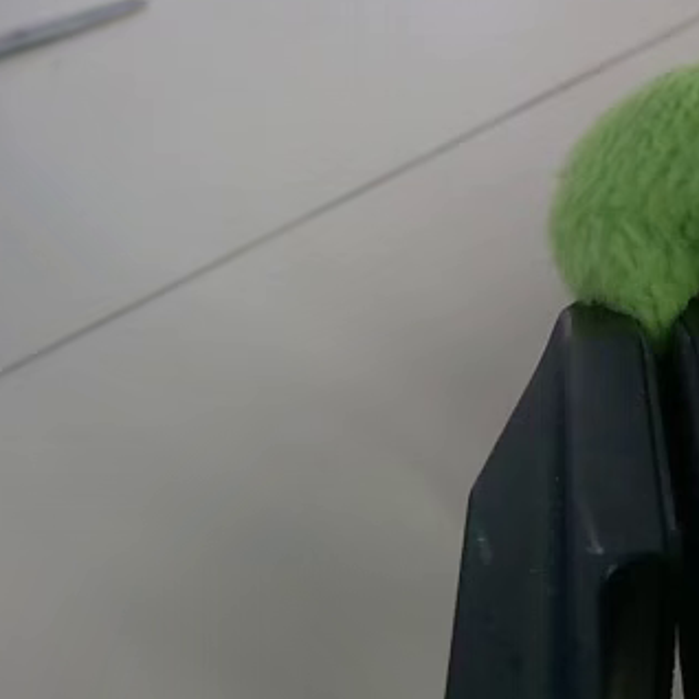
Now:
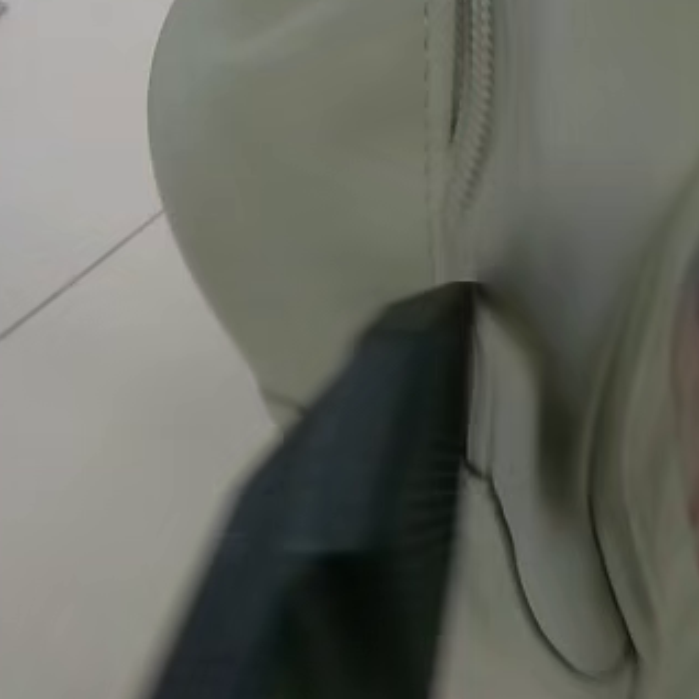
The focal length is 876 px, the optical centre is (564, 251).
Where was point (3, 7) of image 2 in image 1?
[142, 3]
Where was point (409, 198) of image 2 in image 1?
out of view
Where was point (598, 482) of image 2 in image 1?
out of view
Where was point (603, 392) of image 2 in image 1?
out of view
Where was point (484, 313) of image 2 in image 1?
out of view
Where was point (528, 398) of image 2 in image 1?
out of view
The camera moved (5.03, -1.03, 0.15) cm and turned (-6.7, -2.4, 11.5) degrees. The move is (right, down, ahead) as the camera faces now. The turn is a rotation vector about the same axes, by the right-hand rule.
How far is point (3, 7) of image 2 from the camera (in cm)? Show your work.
Match in image 1: (142, 3)
Lens distortion: too large to triangulate
Depth by eye ~ 37.5 cm
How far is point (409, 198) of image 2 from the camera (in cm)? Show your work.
Match in image 1: out of view, so can't triangulate
Depth by eye ~ 10.7 cm
